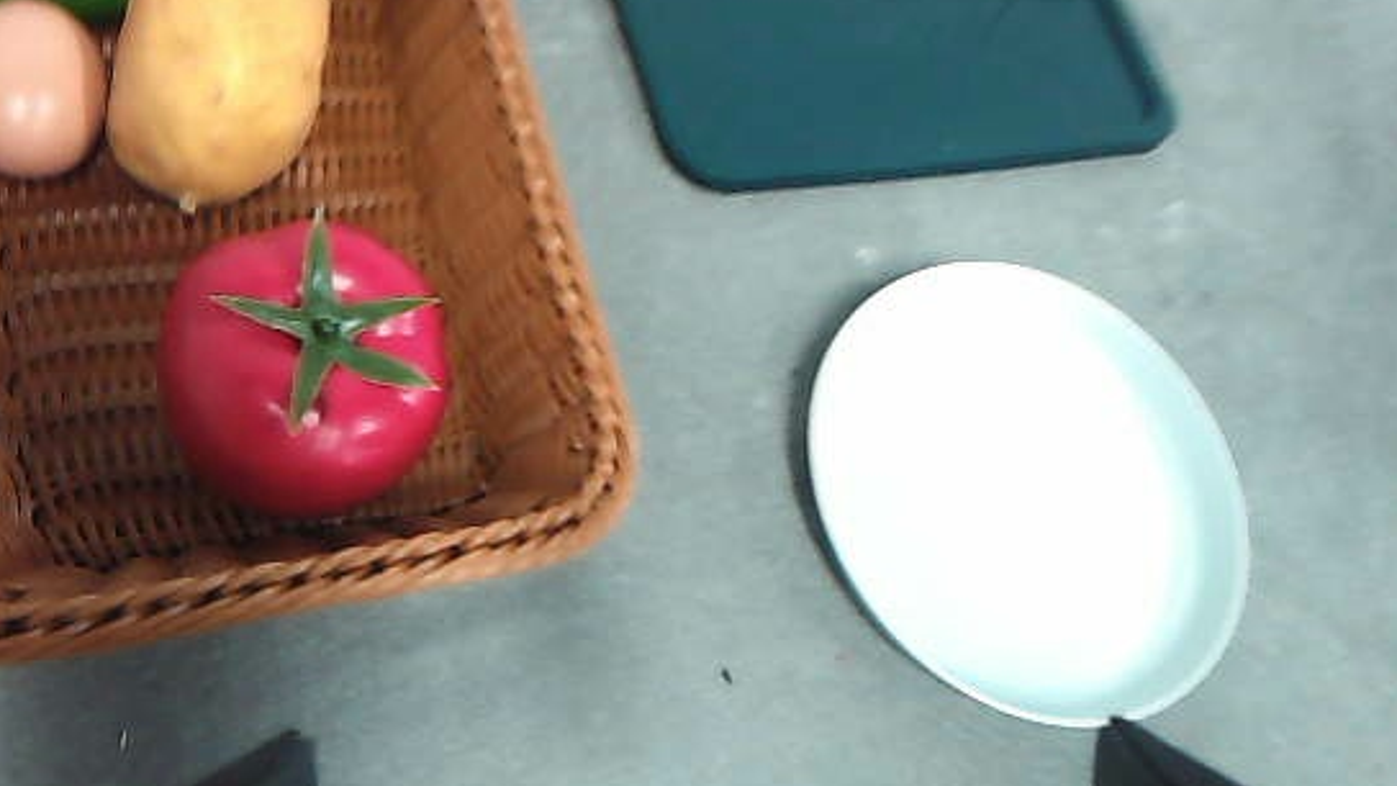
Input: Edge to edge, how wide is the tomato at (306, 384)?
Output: Probably around 2.9 inches.
